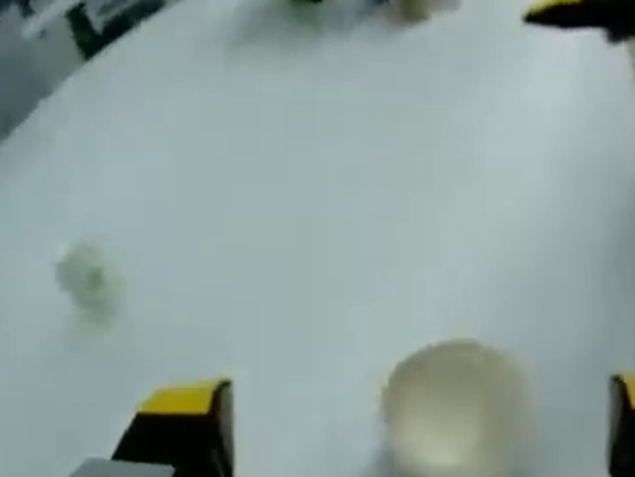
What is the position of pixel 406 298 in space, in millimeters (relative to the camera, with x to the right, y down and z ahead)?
(72, 49, 302)

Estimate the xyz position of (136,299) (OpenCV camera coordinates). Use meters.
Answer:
(-0.185, 0.061, 0.347)

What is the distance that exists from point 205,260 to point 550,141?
16.06 inches

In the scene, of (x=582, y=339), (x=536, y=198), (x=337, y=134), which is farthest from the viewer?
(x=337, y=134)

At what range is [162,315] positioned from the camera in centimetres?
33.2

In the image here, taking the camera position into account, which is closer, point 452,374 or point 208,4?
point 452,374

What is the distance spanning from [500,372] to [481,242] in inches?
7.22

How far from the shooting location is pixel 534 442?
21.2 centimetres

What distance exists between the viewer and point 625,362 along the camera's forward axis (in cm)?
22.3

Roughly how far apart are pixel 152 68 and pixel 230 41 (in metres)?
0.169

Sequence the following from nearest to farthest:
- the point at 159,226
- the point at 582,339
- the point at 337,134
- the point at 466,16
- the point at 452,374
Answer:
the point at 452,374
the point at 582,339
the point at 159,226
the point at 337,134
the point at 466,16

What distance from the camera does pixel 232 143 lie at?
45.7cm

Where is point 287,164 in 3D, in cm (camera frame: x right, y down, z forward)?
(-3.5, -8.1, 41.7)

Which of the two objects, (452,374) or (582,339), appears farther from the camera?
(582,339)

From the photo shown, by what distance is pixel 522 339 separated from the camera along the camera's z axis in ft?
0.854

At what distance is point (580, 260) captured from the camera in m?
0.286

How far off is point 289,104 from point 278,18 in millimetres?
343

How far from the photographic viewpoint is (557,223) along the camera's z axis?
0.314 m

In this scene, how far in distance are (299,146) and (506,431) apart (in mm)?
364

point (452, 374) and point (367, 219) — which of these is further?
point (367, 219)

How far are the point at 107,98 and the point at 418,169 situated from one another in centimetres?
61.0

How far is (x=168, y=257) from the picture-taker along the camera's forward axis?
0.370 m

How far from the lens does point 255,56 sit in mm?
595
